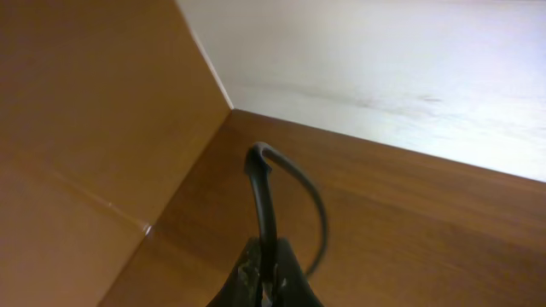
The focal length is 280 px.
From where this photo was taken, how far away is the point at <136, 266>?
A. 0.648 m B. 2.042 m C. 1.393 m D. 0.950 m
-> A
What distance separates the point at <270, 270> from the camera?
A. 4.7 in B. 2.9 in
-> B
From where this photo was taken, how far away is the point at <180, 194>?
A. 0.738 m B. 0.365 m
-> A
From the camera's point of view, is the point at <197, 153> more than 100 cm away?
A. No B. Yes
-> A
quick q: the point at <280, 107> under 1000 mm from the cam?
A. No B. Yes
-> B
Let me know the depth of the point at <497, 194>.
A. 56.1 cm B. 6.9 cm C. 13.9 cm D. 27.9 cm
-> A
